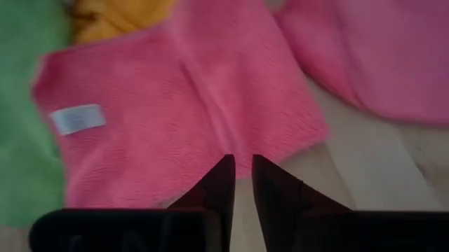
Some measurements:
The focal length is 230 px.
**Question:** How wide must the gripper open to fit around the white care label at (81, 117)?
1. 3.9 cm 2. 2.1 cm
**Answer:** 2. 2.1 cm

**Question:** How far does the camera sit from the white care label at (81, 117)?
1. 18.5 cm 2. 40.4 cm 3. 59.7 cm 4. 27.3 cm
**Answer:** 1. 18.5 cm

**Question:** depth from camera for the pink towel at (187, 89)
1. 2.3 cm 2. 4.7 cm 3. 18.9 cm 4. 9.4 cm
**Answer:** 3. 18.9 cm

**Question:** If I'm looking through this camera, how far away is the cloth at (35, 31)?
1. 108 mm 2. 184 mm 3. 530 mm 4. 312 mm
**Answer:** 2. 184 mm

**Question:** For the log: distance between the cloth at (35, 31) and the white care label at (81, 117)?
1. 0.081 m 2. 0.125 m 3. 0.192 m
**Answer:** 1. 0.081 m

